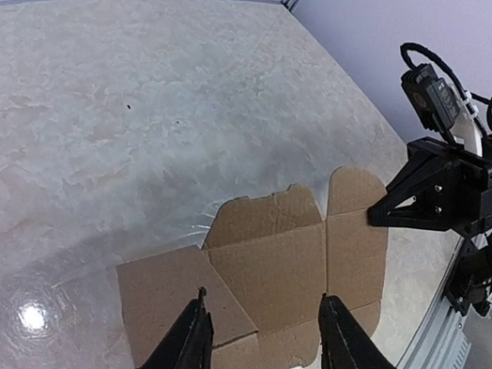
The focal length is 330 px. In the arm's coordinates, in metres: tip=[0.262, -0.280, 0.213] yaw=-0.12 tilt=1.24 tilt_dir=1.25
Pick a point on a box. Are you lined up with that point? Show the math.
Box: at (272, 252)
Spot straight below the gripper: (142, 353)
Gap right in the picture ≈ 0.070 m
Gap up in the picture ≈ 0.078 m
Picture right, in the arm's axes = (cos(yaw), sin(yaw)) = (cos(-0.12), sin(-0.12)) = (0.993, -0.120)
Picture up, in the arm's axes = (-sin(yaw), cos(yaw)) = (0.120, 0.993)
Move = gap right × picture right + gap up × picture up = 0.070 × (0.993, -0.120) + 0.078 × (0.120, 0.993) = (0.079, 0.069) m
Goal = tip + move = (0.262, -0.280) + (0.079, 0.069) = (0.341, -0.211) m
Distance to move = √(0.079² + 0.069²) = 0.105 m
Lined up (within 0.02 m)? 0.105 ≥ 0.02, so no
